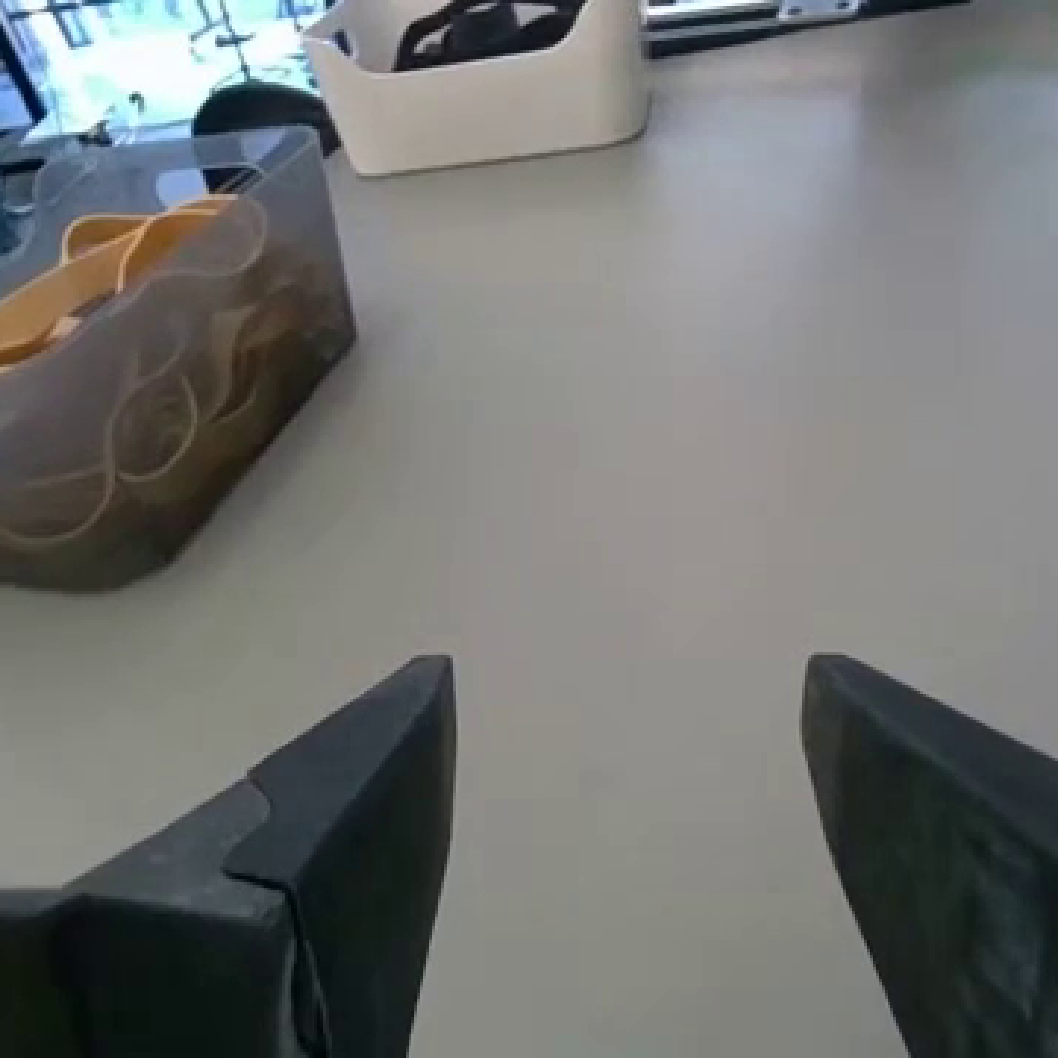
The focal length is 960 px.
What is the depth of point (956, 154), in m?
0.430
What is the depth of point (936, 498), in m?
0.265
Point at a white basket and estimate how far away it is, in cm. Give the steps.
Position in the image: (548, 101)
Opposite edges: (321, 88), (645, 88)
Size in pixels = 645 - 321 = 324 px
Real size ≈ 18.3 cm
Depth = focal length · real size / size in pixels = 960 · 18.3 / 324 = 54.2 cm
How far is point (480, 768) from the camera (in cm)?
22.6
